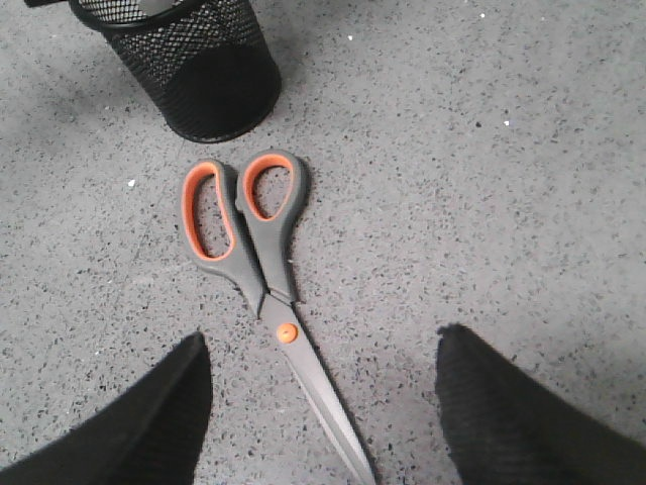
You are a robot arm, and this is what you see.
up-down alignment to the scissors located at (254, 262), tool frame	down by 3.8cm
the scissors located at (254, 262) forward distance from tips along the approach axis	14.5cm
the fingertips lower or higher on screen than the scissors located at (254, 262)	lower
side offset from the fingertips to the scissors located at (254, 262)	left by 3.7cm
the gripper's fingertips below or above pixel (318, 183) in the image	below
